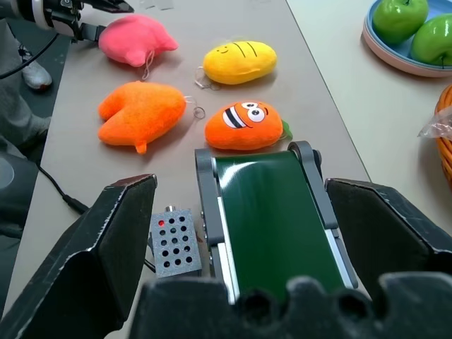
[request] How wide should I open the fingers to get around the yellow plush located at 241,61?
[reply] 57 millimeters
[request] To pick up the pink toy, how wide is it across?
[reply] Close to 91 millimeters.
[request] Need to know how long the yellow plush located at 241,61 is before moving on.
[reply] Around 105 millimeters, longest side.
